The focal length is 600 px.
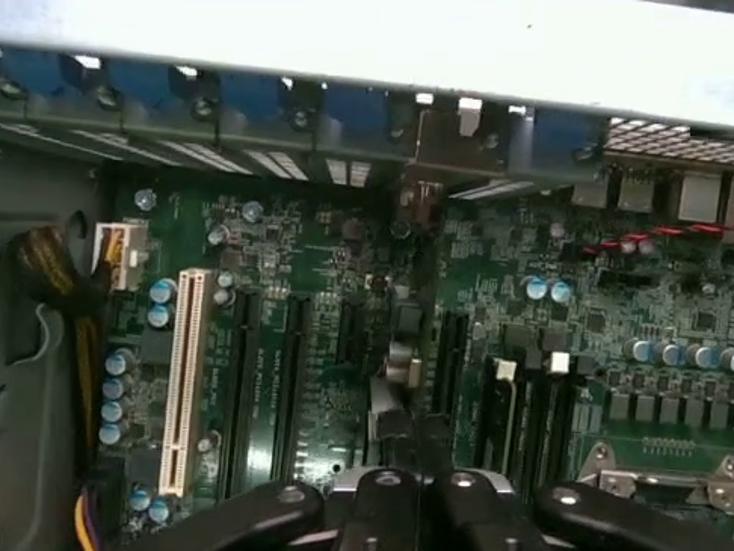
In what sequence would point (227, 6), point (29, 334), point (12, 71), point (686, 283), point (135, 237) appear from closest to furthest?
point (227, 6) < point (12, 71) < point (29, 334) < point (135, 237) < point (686, 283)

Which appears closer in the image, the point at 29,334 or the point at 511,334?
the point at 29,334

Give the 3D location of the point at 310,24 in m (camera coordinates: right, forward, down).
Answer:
(-0.008, 0.082, -0.035)

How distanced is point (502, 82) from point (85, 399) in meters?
0.203

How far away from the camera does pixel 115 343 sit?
0.234 meters

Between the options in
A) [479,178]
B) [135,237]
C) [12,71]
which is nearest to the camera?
[12,71]

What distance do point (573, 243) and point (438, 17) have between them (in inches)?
6.74

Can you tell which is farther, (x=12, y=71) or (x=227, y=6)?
(x=12, y=71)

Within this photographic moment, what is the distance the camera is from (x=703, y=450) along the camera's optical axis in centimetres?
24.4

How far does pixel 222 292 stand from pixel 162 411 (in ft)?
0.182

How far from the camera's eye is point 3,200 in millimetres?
167

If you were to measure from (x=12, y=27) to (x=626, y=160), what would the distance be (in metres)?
0.187

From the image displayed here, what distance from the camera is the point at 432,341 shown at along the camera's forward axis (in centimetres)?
23.5

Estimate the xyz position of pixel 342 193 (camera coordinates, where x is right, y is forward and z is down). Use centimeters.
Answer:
(-1.0, 23.3, -3.2)

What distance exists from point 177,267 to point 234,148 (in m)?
0.109

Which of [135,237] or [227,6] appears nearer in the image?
[227,6]

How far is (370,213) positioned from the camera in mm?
234

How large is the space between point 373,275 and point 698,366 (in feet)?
0.439

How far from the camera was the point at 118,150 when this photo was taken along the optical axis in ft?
0.587

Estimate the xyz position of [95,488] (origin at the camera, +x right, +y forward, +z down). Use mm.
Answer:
(-98, 218, 77)

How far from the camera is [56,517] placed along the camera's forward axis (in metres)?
0.225

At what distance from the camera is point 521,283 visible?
0.777 ft

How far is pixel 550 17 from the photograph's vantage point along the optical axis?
3.28 inches
